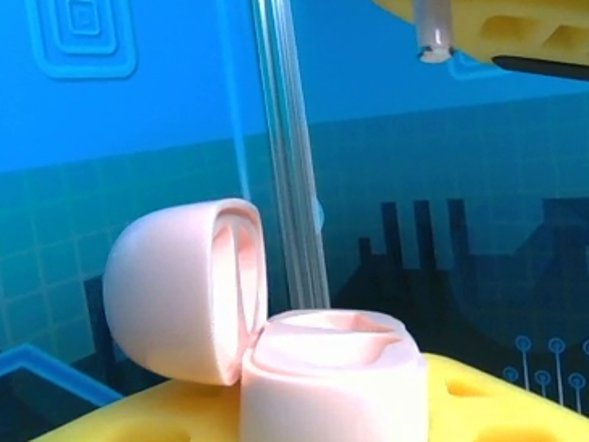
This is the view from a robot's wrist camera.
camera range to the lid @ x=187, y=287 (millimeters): 69
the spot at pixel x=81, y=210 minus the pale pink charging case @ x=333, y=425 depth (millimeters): 516
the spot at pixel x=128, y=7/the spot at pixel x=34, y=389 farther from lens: spot at pixel x=128, y=7
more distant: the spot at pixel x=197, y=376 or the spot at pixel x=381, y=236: spot at pixel x=381, y=236
